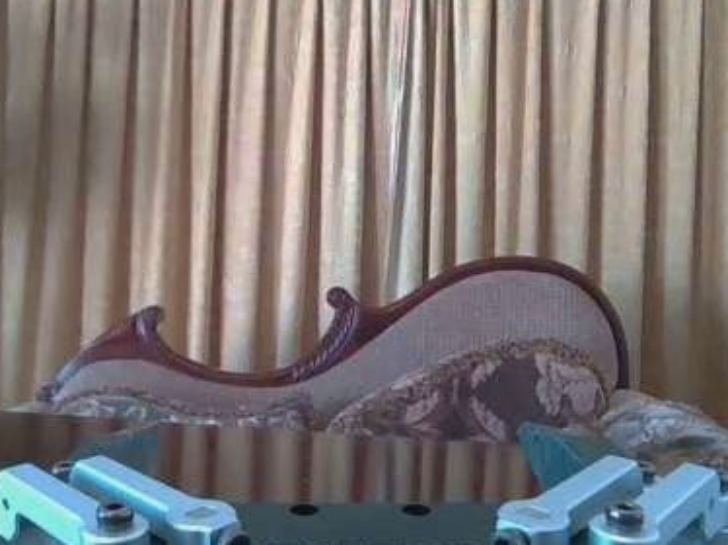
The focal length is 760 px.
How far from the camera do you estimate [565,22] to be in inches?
108.95

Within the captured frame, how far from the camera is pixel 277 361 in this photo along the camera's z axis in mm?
2747

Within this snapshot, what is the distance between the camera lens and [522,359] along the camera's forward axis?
1933 millimetres

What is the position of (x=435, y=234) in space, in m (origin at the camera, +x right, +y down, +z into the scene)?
(0.249, -0.137, 2.759)

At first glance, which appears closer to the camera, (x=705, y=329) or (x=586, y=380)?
(x=586, y=380)

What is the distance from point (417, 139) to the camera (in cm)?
273.3

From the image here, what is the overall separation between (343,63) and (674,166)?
1.22 metres

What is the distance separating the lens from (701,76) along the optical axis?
2738mm

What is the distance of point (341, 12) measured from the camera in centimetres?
275.4

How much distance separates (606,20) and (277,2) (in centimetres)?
118.6

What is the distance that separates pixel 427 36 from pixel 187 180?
40.01 inches

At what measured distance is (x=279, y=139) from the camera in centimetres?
277.5

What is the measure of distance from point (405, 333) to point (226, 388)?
1.751 feet

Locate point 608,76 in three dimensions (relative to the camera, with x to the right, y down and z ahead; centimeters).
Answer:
(86.3, -69.8, 276.4)

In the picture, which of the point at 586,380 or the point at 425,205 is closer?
the point at 586,380

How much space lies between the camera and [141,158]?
9.140 ft

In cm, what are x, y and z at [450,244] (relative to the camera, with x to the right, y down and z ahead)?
(30.8, -10.4, 279.0)

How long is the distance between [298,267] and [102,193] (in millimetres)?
795

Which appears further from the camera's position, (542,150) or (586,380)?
(542,150)

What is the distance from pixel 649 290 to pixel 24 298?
89.86 inches

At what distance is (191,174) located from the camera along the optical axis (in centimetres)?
278.9
